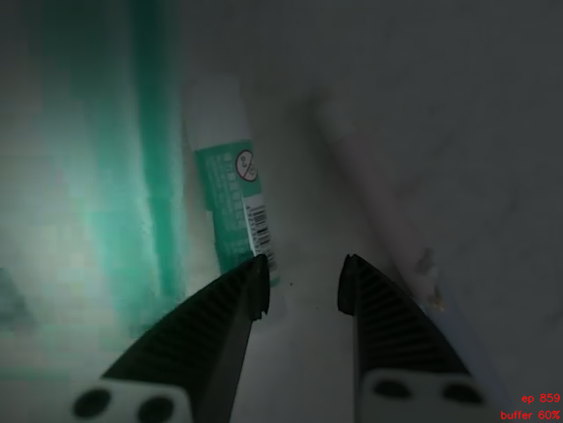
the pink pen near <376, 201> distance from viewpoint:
15 centimeters
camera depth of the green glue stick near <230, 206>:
14 centimeters
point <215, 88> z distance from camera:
14 centimeters
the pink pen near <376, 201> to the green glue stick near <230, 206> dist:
6 centimeters
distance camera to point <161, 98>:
14 centimeters
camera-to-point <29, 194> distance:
14 centimeters
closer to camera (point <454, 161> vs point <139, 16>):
Point <139, 16>
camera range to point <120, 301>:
15 centimeters
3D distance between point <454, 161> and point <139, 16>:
13 centimeters
